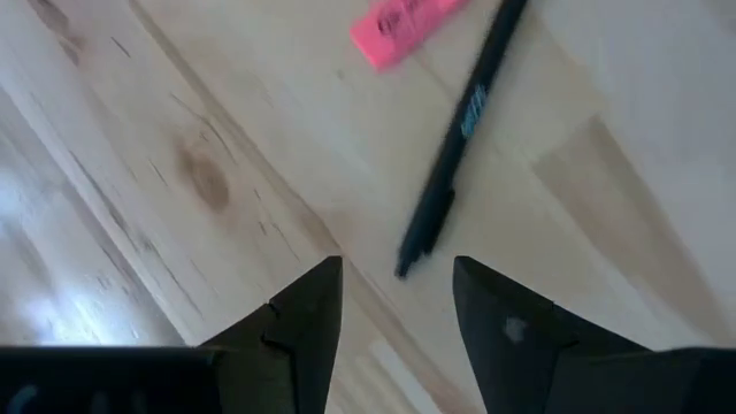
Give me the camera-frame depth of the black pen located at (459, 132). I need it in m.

0.149 meters.

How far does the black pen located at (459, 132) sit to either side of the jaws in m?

0.025 meters to the right, roughly.

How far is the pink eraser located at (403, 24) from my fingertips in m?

Something like 0.107 meters.

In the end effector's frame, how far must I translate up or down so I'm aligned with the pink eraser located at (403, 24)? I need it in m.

You'd move 0.075 meters up.

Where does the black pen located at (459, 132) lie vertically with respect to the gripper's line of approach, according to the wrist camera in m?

Should be 0.034 meters up.

